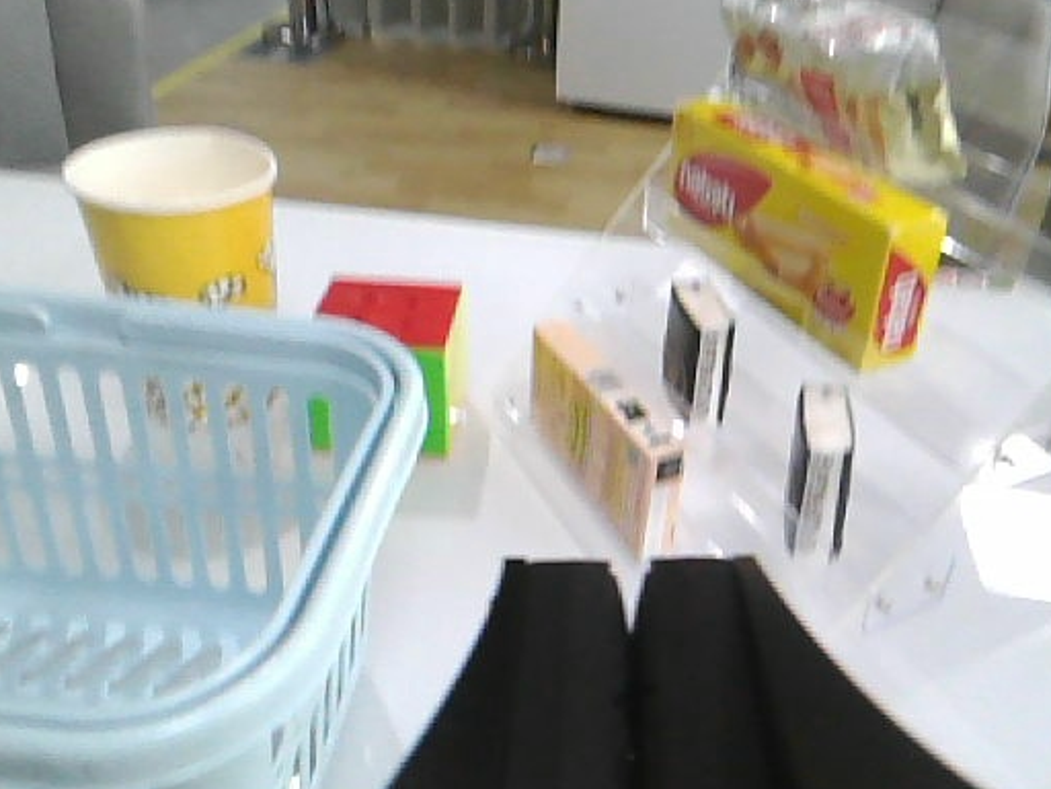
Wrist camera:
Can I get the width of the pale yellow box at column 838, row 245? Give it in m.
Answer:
Roughly 0.086 metres.
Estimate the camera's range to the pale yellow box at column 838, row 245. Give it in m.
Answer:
Roughly 0.511 metres.
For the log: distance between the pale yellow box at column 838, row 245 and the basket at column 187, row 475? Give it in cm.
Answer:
Roughly 33.8 centimetres.
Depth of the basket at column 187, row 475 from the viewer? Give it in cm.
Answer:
Roughly 48.6 centimetres.
